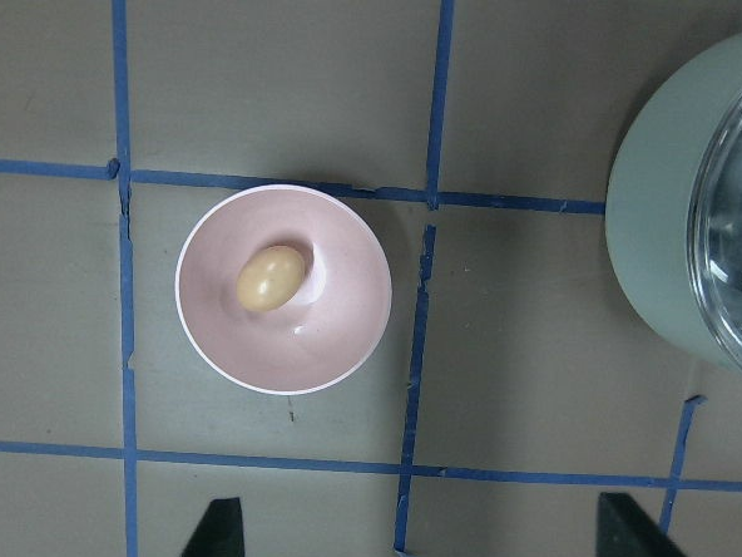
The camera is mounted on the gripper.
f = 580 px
Question: How much more must the gripper move forward for its fingers to be level with the egg, in cm? Leave out the unit.
Answer: 27.8

Question: Vertical misalignment, gripper frame, to the egg: how much and which way, in cm? Leave out the unit. Count up as positive.
Answer: 4.6

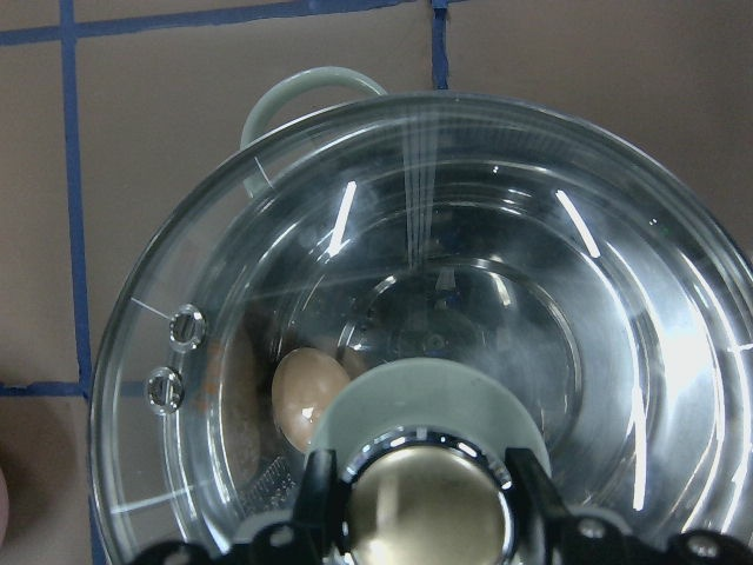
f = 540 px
Question: How much more must the gripper move forward for its fingers to be level with the egg @ 307,381, in cm? Leave out the unit.
Answer: 10.5

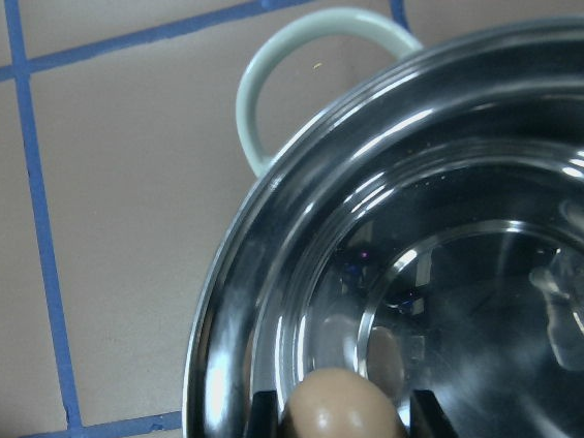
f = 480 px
Question: How much more must the gripper move forward for its fingers to be level with the egg, in cm? Leave out the unit.
Answer: 2.0

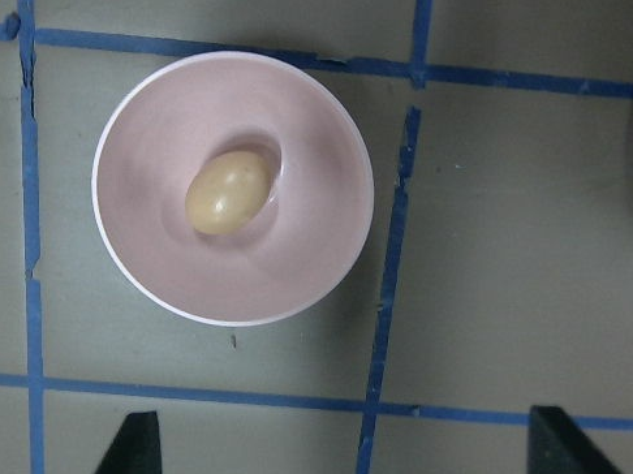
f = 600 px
Question: How much more must the gripper move forward for its fingers to be level with the egg, in cm? Leave out the unit.
Answer: 19.6

